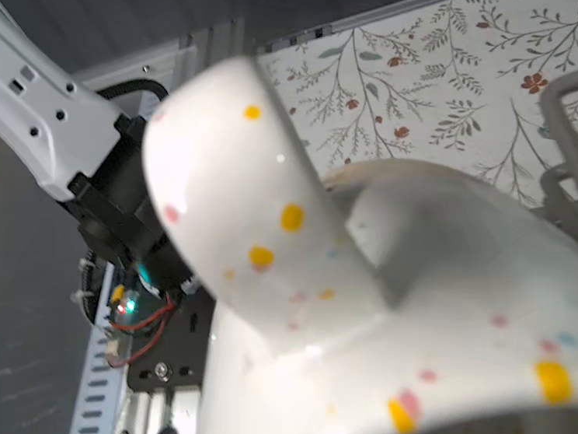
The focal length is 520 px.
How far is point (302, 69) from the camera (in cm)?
53.6
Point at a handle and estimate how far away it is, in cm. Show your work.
Location: (241, 197)
Endpoints: (180, 88), (321, 342)
Size in pixels = √((321 − 180)² + (342 − 88)²) = 291 px
True size ≈ 3.5 cm
Distance = focal length × true size / size in pixels = 520 × 3.5 / 291 = 6.3 cm
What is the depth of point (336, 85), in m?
0.502
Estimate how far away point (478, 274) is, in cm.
6.7
